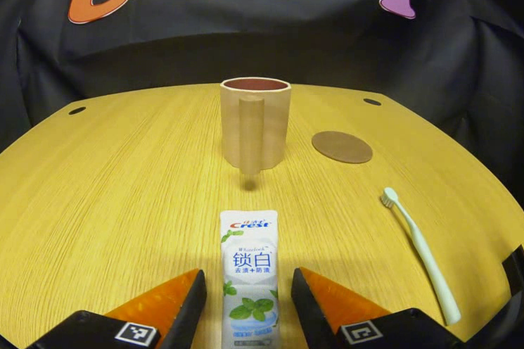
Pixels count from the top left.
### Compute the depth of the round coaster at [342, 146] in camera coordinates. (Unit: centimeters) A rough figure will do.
29cm

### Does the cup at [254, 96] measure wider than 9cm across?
no

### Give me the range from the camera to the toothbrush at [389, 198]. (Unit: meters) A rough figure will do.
0.20m

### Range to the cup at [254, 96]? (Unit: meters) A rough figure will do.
0.18m

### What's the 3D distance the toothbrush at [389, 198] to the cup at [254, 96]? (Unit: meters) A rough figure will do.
0.17m

